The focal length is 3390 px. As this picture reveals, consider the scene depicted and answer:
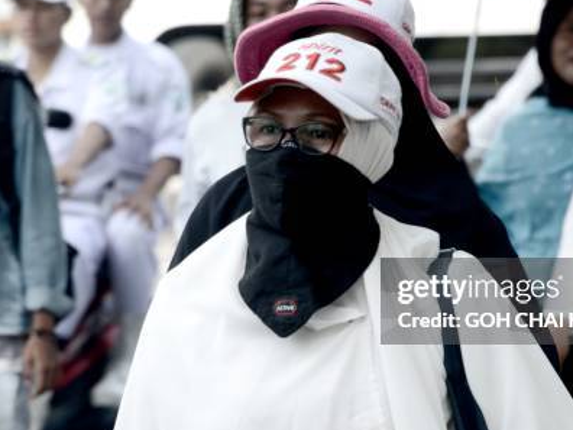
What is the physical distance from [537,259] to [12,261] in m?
1.92

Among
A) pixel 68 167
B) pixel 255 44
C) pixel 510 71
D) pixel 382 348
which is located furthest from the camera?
pixel 510 71

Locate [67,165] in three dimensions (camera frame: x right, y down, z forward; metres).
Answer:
(-0.92, -0.21, 14.32)

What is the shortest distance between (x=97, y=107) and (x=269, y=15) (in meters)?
3.56

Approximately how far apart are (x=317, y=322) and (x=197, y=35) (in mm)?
13570

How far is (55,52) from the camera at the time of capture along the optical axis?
1512 centimetres

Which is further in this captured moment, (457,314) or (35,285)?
(35,285)

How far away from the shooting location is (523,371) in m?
6.53

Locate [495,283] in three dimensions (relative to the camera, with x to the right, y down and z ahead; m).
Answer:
(0.41, 0.13, 6.73)

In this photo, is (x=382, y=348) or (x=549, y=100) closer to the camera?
(x=382, y=348)

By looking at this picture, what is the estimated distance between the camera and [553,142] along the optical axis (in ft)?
41.0

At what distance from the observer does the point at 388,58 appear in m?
8.23

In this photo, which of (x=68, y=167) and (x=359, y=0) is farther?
(x=68, y=167)

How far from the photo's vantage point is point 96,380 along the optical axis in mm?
14633

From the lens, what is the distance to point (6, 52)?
34.4 meters

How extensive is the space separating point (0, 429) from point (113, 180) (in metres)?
3.72

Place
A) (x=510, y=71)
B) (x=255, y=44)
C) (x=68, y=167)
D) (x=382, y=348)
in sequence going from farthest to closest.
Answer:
(x=510, y=71) → (x=68, y=167) → (x=255, y=44) → (x=382, y=348)

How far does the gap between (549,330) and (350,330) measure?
1.34 meters

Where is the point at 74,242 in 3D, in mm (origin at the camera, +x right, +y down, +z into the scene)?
(-881, 114, 14105)

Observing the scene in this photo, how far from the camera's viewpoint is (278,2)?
1118 cm

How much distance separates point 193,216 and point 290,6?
365 cm

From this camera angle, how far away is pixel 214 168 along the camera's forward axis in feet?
37.5

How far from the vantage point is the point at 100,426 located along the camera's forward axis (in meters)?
14.6
